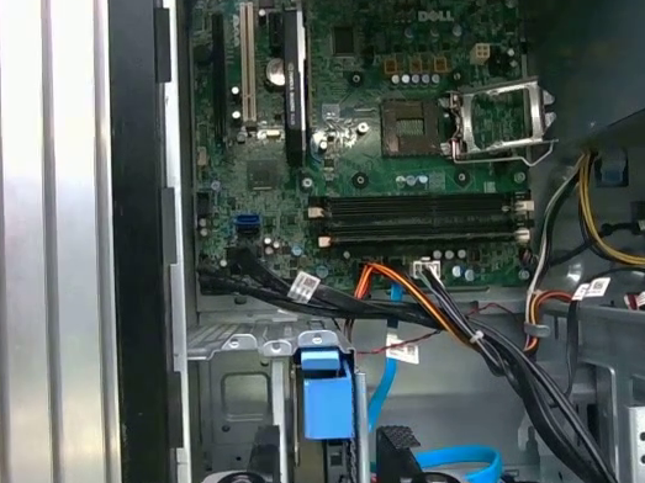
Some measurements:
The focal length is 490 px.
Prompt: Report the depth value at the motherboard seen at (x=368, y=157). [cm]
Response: Depth: 36.3 centimeters.

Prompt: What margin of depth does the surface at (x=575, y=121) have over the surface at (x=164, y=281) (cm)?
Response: The gap is 12.6 centimeters.

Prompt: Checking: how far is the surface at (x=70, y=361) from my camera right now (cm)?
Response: That's 35.6 centimeters.

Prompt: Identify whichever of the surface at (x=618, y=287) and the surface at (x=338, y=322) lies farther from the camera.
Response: The surface at (x=618, y=287) is more distant.

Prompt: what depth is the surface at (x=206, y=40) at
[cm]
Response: It's roughly 35.8 centimeters from the lens.

